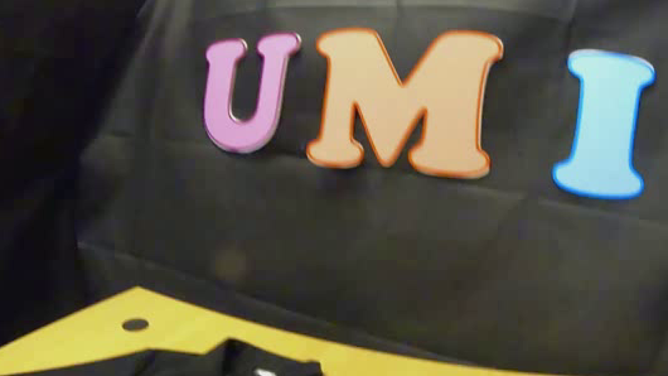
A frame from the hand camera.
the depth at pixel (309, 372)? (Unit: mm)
About 479 millimetres
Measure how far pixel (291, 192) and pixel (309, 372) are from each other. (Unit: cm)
About 50.2 centimetres
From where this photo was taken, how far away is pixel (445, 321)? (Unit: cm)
About 74.6 centimetres
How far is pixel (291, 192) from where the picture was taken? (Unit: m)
About 0.914 metres
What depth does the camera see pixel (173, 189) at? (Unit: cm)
About 108.6 centimetres
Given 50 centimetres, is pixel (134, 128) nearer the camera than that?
No
